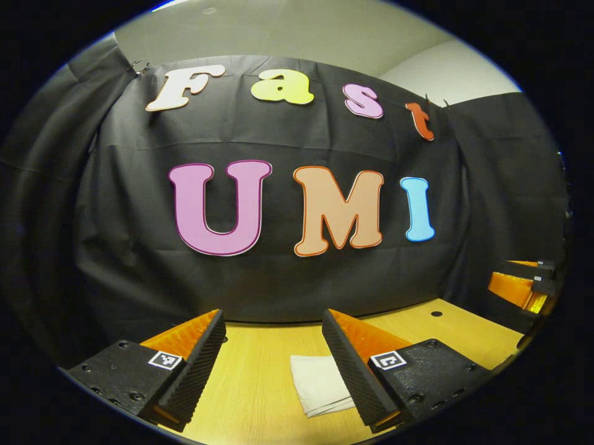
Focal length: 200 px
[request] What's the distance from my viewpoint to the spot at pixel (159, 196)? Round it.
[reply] 50 cm
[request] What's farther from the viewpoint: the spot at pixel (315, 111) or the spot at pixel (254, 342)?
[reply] The spot at pixel (315, 111)
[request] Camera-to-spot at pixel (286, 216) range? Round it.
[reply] 58 cm
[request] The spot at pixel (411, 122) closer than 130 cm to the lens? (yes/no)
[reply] Yes
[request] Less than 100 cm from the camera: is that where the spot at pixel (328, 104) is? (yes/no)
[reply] Yes
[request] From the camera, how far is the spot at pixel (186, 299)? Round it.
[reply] 55 cm
